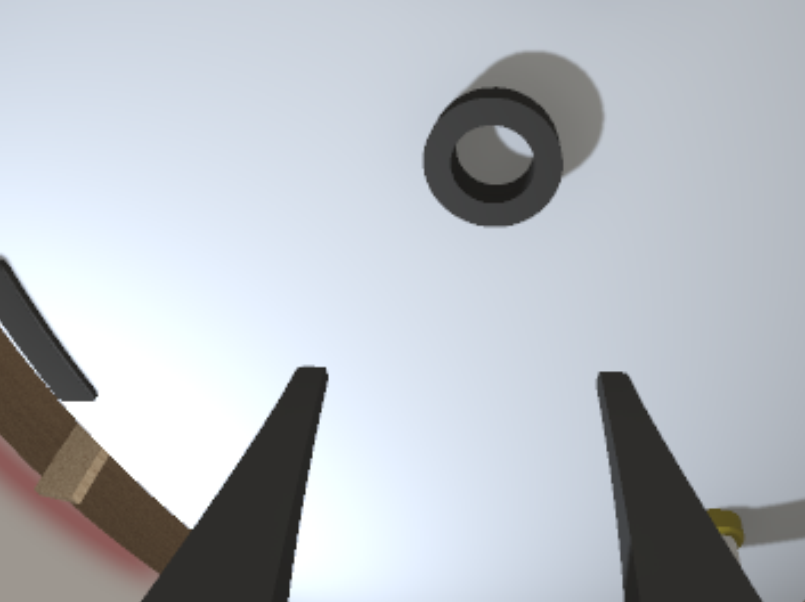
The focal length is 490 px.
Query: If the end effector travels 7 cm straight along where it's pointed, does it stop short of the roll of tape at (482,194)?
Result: yes
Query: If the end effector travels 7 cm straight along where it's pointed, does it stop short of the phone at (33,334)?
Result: yes
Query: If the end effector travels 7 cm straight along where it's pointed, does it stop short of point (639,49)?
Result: yes
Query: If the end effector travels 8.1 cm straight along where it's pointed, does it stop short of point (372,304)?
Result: yes
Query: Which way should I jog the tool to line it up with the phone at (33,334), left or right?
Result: left
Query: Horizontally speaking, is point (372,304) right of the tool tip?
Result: no
